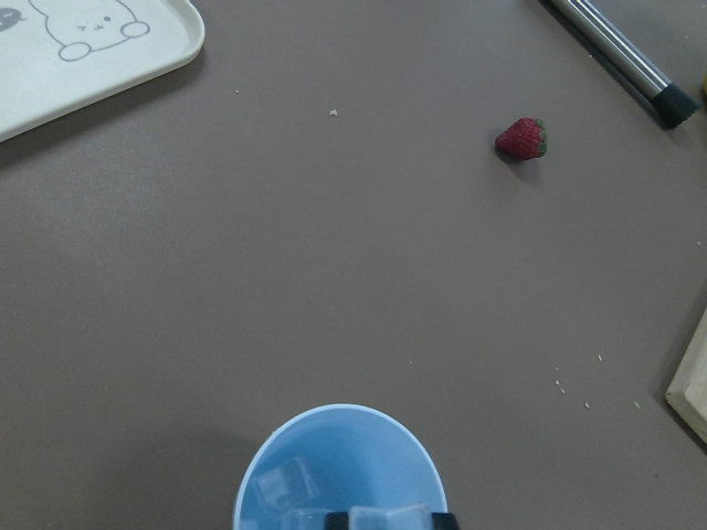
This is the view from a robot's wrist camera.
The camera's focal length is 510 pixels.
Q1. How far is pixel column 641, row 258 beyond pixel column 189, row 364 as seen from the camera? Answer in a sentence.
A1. Pixel column 641, row 258 is 14.9 cm farther back.

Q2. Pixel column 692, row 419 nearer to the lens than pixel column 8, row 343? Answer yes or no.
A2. No.

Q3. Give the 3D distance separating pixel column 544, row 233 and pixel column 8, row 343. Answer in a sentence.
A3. That's roughly 33.8 cm.

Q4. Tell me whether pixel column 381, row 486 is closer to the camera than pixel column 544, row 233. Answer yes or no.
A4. Yes.

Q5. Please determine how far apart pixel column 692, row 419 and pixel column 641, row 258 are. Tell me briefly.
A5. Straight line: 12.6 cm.

